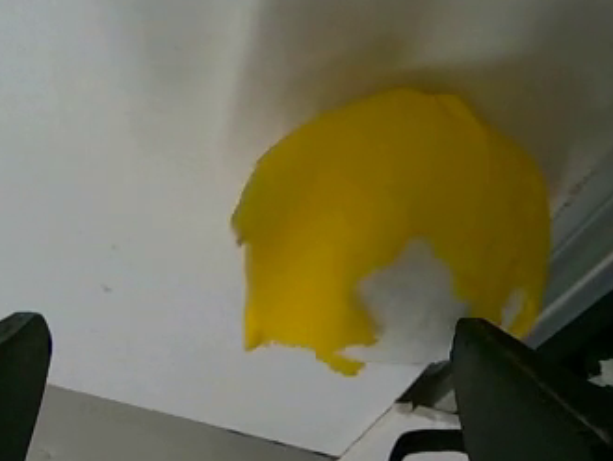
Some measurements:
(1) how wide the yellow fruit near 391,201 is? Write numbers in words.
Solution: Seven centimetres
